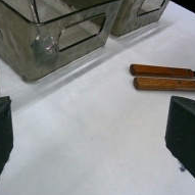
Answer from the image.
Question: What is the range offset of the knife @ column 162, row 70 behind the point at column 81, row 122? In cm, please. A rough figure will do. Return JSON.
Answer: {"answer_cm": 9}

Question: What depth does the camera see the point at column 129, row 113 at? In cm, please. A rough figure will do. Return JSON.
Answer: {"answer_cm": 26}

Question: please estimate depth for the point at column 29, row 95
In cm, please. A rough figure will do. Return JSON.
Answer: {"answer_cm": 23}

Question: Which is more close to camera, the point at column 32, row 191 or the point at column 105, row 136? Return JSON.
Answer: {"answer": "point at column 32, row 191"}

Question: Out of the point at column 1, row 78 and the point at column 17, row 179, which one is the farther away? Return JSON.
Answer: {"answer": "point at column 1, row 78"}

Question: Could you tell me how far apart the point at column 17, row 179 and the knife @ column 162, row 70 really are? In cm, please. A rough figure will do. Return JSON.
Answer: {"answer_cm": 24}

